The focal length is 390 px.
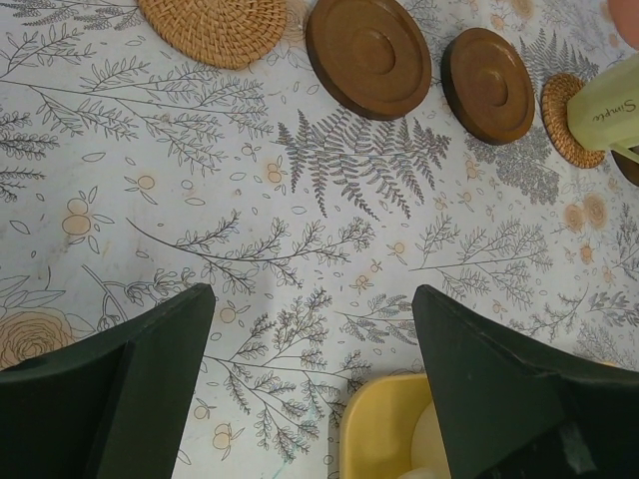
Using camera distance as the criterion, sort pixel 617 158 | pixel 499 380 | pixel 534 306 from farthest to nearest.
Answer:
pixel 617 158, pixel 534 306, pixel 499 380

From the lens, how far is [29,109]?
0.20m

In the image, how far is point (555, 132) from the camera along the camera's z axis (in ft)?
1.29

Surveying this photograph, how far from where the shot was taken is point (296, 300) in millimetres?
248

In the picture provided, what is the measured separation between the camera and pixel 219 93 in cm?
24.8

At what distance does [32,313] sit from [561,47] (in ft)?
1.78

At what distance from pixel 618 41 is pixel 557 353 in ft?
1.96

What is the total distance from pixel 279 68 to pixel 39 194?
0.17m

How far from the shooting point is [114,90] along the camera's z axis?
0.22 m

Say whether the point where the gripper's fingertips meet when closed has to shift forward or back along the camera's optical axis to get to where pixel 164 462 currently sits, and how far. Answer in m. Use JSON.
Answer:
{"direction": "back", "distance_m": 0.045}

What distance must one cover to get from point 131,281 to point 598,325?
418 mm

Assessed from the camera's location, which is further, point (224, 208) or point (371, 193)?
point (371, 193)

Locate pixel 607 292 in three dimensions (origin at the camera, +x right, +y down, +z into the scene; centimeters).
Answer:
(29.4, 4.9, 39.5)

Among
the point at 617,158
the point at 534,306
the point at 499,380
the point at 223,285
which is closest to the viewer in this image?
the point at 499,380

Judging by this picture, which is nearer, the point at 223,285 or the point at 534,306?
the point at 223,285

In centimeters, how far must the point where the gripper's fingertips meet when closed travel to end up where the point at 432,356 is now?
4.9

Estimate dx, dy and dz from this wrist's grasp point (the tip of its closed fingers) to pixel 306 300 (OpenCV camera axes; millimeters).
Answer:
(-7, 17, 102)

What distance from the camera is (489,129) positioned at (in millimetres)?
339

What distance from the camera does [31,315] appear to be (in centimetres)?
18.7

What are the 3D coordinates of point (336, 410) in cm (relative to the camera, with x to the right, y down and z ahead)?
(0.9, 10.6, 24.8)

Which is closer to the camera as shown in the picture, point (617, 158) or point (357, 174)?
point (357, 174)

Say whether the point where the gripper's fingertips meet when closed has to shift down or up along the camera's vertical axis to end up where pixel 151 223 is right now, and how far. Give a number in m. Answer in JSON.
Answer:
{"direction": "up", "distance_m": 0.031}

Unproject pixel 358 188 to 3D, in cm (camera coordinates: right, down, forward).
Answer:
(2.7, -4.1, 28.3)

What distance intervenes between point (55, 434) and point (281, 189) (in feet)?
0.68

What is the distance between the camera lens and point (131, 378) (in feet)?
0.28

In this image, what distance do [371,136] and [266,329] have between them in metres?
0.16

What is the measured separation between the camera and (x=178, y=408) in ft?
0.37
